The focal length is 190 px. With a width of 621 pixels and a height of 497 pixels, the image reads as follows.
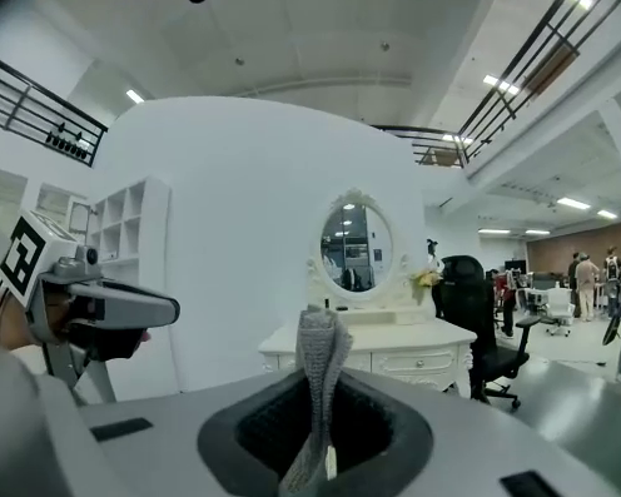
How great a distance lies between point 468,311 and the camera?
0.830 meters

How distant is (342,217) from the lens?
4.036ft

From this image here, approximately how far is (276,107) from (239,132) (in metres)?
0.377

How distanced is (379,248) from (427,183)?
2419mm

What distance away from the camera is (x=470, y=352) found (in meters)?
0.599

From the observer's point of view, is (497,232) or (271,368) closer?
(271,368)

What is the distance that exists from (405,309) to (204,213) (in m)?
1.537

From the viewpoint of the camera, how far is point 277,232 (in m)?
1.255

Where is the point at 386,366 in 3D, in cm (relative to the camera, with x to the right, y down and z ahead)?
(31.7, 49.3, 66.2)

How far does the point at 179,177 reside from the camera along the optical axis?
1469 mm

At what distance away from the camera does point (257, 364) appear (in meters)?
1.142

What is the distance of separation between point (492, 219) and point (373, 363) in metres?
5.116

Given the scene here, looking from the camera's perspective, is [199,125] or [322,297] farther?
[199,125]

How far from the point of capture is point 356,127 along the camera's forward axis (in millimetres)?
1334

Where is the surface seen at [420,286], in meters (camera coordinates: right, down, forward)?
(0.671, 0.220, 1.028)

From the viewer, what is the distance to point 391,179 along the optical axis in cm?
120.9

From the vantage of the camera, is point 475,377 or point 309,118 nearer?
point 475,377
